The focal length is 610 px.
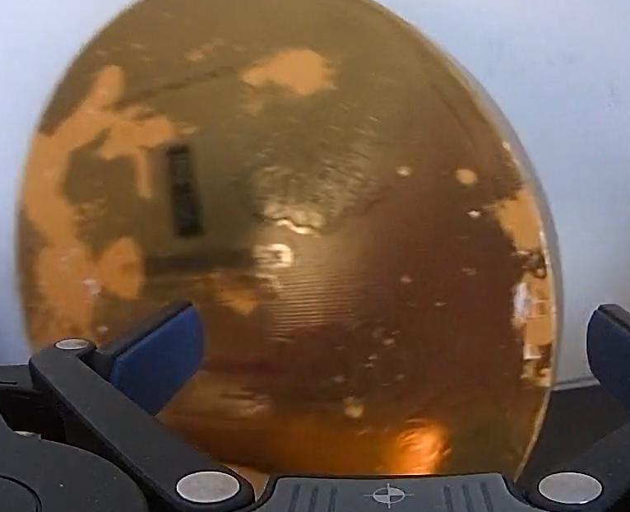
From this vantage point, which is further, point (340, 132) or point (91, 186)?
point (91, 186)

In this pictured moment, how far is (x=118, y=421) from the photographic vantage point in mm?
76

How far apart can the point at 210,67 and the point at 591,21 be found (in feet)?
0.654

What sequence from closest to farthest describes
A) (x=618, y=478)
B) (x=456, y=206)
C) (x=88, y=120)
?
(x=618, y=478)
(x=456, y=206)
(x=88, y=120)

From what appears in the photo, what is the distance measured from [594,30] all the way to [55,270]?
35.0cm

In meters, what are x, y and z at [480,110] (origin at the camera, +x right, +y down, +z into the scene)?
(0.073, -0.064, 0.258)

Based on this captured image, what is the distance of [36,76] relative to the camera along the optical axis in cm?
41.4

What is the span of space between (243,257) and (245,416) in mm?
83

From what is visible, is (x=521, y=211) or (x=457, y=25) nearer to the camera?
(x=521, y=211)

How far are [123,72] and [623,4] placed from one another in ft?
0.900

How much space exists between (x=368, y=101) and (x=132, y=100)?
0.459 feet

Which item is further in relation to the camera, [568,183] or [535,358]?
[568,183]

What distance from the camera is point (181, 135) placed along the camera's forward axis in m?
0.303

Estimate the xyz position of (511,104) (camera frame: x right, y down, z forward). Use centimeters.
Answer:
(10.6, -8.2, 31.3)

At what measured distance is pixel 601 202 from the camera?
1.047 ft

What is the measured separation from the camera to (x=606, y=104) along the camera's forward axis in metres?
0.295

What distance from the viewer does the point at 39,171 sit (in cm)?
36.9

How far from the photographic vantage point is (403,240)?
257 millimetres

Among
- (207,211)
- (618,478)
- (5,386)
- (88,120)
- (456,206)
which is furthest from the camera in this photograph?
(88,120)

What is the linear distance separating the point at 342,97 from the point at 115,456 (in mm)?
215

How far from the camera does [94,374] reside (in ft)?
0.295

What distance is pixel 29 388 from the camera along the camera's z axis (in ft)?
0.291

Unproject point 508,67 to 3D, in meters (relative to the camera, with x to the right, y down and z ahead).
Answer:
(0.103, -0.100, 0.305)
